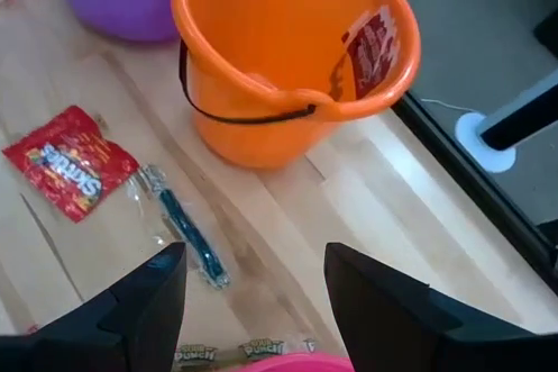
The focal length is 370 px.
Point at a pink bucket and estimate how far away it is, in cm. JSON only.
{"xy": [308, 369], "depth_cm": 17.7}
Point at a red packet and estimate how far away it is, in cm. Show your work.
Pixel: (76, 166)
Endpoints: (40, 189), (99, 130)
Span in pixels = √((99 − 40)² + (189 − 130)²) = 83 px
Real span ≈ 6.9 cm
Depth = focal length × real span ÷ span in pixels = 370 × 6.9 ÷ 83 = 30.8 cm
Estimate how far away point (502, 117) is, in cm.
145.2
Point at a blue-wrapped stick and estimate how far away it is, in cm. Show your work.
Pixel: (216, 274)
Endpoints: (147, 165), (223, 286)
Span in pixels = √((223 − 147)² + (286 − 165)²) = 143 px
Real span ≈ 12.0 cm
Depth = focal length × real span ÷ span in pixels = 370 × 12.0 ÷ 143 = 31.0 cm
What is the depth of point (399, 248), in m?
0.334
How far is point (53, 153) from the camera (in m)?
0.297
